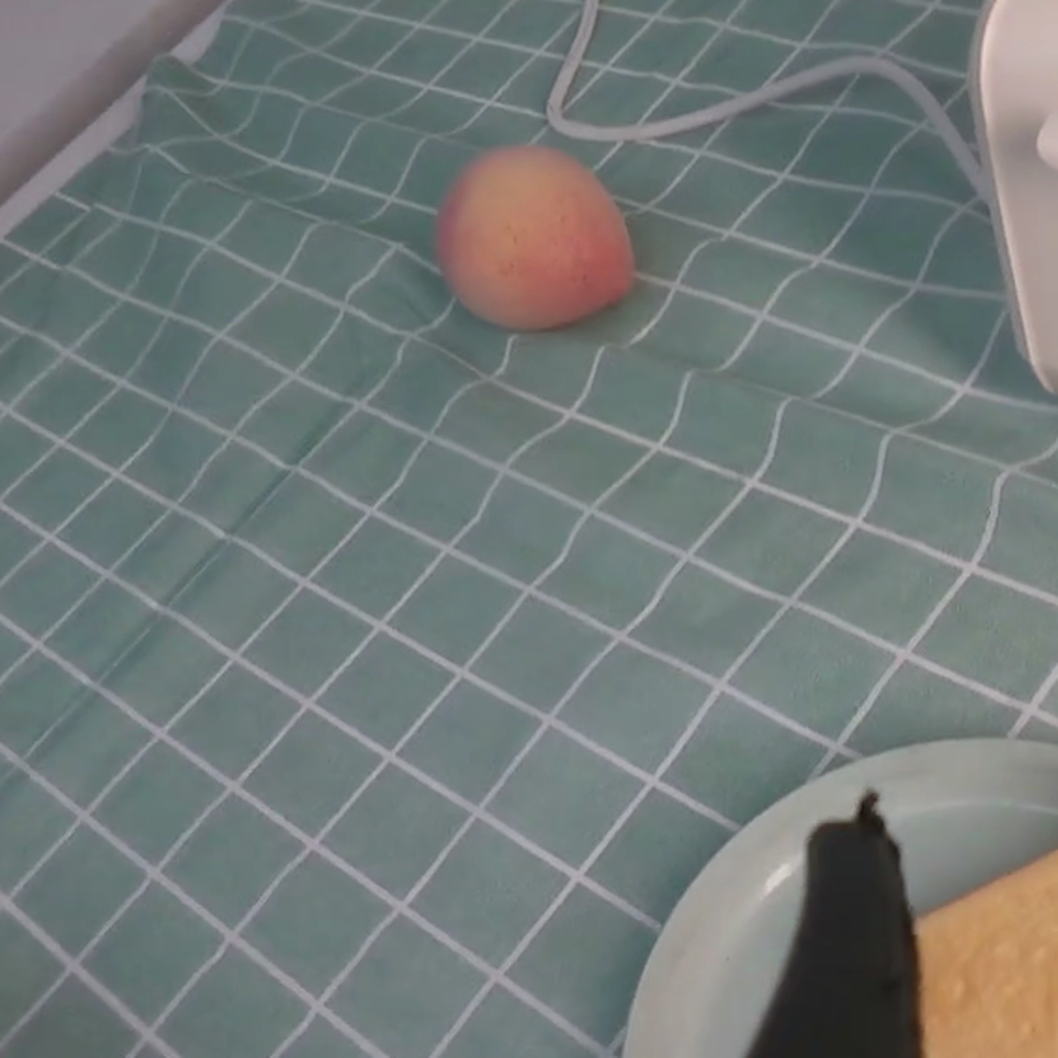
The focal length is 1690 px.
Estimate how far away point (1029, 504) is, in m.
0.560
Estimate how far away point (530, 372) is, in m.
0.707
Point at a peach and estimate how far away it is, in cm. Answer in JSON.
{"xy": [530, 228], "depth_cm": 66.8}
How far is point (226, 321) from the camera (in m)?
0.796
